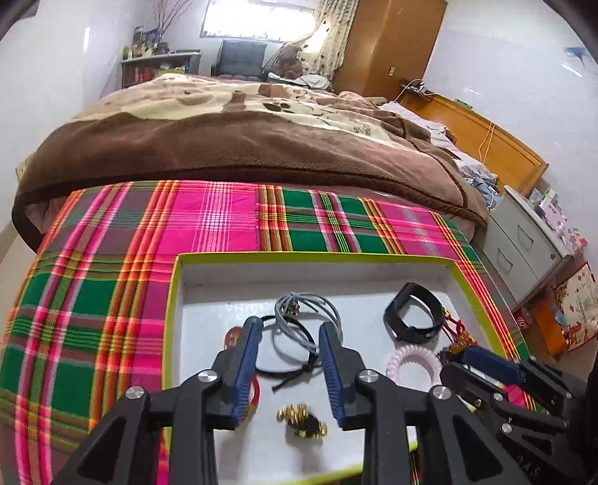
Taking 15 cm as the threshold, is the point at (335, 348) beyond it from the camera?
No.
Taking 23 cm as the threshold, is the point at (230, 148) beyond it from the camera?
Yes.
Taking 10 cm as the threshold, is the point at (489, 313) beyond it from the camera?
Yes.
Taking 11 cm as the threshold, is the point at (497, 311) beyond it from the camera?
Yes.
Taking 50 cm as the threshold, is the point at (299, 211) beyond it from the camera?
No.
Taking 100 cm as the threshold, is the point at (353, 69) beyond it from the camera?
Yes.
